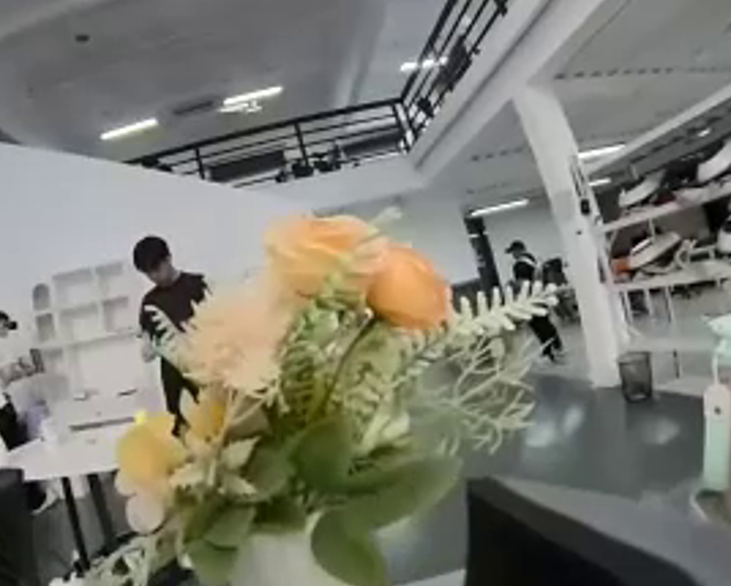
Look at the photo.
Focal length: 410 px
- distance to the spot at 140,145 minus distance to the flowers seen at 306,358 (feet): 26.3
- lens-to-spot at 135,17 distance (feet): 16.4
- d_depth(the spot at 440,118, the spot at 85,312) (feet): 4.5
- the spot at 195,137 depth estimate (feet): 28.5
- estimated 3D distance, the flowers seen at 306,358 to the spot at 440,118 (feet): 15.6
